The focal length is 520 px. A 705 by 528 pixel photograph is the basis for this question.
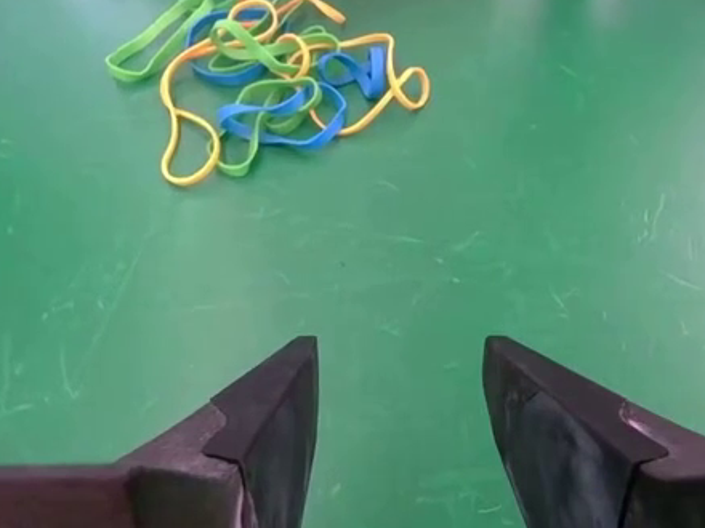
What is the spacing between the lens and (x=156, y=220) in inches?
9.32

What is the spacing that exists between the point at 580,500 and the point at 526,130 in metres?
0.224

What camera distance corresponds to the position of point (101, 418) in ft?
0.621

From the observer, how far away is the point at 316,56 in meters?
0.277

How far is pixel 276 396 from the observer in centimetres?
7.6

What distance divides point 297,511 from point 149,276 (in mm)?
160

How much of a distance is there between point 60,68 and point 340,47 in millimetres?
159

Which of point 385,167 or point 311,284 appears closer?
point 311,284

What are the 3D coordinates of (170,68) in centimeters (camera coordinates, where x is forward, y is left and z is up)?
(27.9, 9.8, 10.6)

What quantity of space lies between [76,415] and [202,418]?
15.0 cm

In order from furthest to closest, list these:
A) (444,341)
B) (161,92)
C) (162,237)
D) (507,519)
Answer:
(161,92) > (162,237) > (444,341) > (507,519)

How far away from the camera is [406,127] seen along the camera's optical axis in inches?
10.38

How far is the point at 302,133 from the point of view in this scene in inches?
10.28

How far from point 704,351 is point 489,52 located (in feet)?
0.622

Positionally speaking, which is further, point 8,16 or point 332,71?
point 8,16

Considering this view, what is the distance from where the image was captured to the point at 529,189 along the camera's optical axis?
0.242 meters

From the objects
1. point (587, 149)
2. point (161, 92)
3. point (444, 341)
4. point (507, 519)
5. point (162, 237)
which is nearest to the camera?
point (507, 519)

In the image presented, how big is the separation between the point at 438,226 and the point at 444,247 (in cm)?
1.1

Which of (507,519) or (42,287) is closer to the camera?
(507,519)

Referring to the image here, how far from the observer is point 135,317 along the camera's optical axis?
21.1 cm

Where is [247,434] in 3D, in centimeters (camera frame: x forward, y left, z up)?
(6.5, 1.3, -2.1)

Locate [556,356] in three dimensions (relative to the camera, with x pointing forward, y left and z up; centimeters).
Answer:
(19.9, -7.9, -3.6)

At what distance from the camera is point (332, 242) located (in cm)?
22.9
